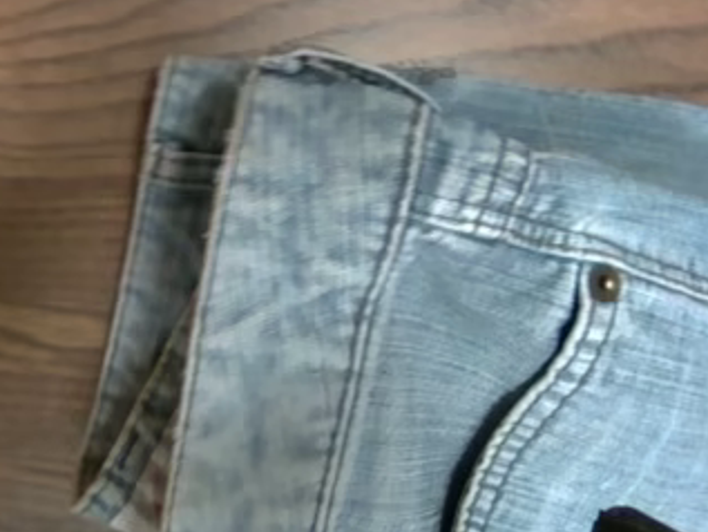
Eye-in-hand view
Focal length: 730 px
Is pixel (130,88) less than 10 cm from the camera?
No
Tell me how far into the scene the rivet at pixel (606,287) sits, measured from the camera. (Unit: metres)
Depth: 0.241 m.
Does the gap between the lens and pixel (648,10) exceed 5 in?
Yes
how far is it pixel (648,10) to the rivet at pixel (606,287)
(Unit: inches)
That's roughly 3.5 in.
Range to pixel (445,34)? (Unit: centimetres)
23.6 cm or so.
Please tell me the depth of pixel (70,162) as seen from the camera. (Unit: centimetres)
21.9 cm, roughly.
